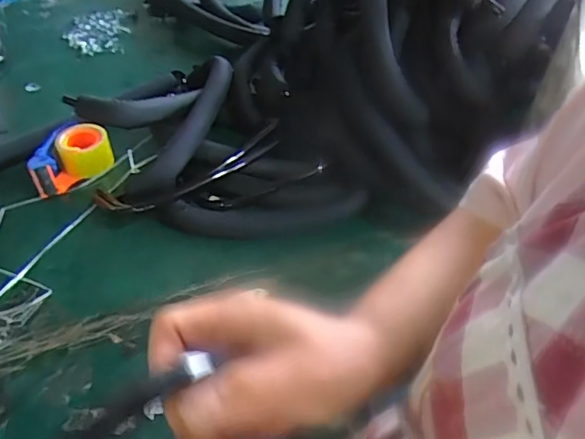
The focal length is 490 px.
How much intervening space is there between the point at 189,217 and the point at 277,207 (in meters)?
0.17

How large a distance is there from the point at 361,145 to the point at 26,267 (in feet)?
2.63

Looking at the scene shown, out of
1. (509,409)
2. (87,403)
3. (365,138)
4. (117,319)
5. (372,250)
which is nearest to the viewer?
(509,409)

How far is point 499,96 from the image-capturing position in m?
1.08

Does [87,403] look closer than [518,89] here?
Yes

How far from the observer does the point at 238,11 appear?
123.4cm

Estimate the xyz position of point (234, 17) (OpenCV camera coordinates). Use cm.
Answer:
(-14.5, -50.6, 123.5)

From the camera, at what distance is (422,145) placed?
1243 millimetres

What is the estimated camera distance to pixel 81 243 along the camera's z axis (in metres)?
0.84

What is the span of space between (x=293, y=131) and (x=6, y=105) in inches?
23.16

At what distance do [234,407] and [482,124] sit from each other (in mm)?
1126

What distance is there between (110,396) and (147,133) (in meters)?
0.48

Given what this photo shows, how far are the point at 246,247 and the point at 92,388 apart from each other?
1.152 ft

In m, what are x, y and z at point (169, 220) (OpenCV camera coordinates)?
(-0.221, 0.002, 0.883)

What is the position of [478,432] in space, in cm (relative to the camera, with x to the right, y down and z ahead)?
(7.3, 8.3, 19.3)

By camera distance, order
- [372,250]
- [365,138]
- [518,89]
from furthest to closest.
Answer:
1. [365,138]
2. [518,89]
3. [372,250]

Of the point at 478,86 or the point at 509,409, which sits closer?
the point at 509,409

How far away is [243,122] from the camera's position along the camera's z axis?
1130 mm

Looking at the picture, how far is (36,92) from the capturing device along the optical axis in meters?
1.01

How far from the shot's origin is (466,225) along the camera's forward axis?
1.074 ft

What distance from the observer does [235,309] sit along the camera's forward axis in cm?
24.9

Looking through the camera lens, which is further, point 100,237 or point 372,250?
point 372,250

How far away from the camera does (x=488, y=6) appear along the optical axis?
2.670 ft
